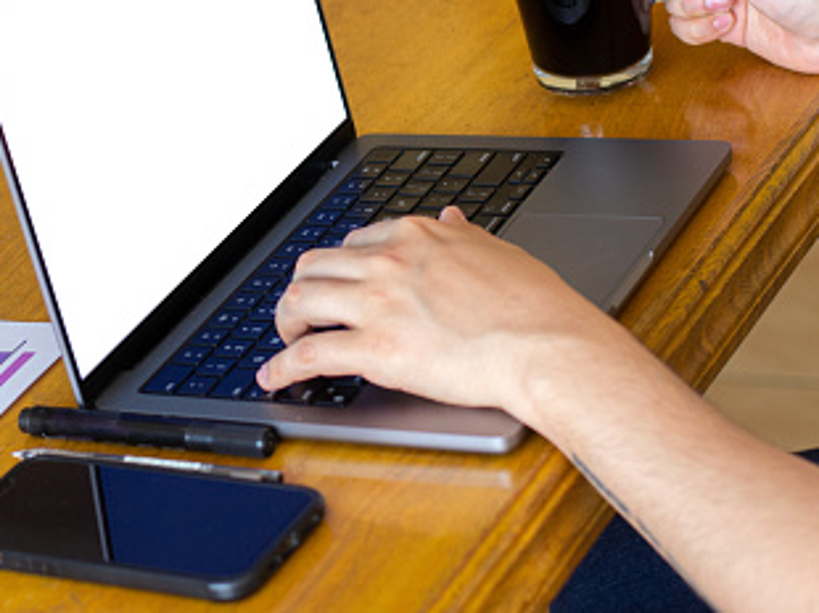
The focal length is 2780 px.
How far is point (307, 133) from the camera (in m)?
1.378
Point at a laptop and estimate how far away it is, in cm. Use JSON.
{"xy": [247, 146], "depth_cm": 133.1}
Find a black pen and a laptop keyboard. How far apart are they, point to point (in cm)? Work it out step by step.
Black pen: at (151, 432), depth ≈ 119.2 cm
Laptop keyboard: at (328, 223), depth ≈ 133.5 cm
Difference across the image ≈ 11.9 cm
Depth difference = 133.5 − 119.2 = 14.3 cm
Distance = √(difference across the image² + depth difference²) = √(11.9² + 14.3²) = 18.6 cm
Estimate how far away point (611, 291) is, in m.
1.229
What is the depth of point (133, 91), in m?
1.268
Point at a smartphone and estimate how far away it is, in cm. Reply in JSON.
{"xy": [136, 527], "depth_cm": 114.3}
